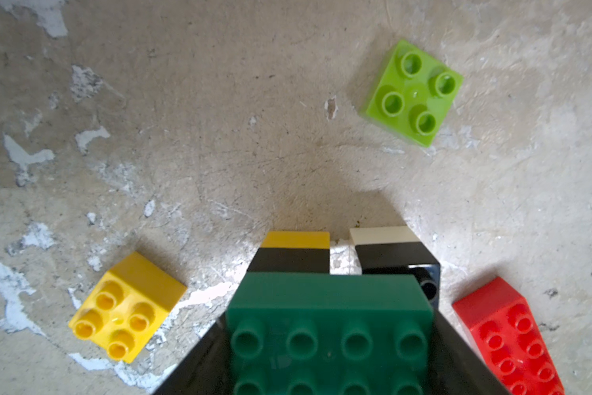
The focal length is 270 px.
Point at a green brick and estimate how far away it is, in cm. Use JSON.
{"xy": [329, 336], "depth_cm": 8.0}
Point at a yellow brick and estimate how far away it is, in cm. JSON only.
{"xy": [128, 304], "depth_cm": 12.0}
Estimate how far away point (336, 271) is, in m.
0.14
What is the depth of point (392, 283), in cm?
9.3
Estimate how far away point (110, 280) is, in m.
0.12
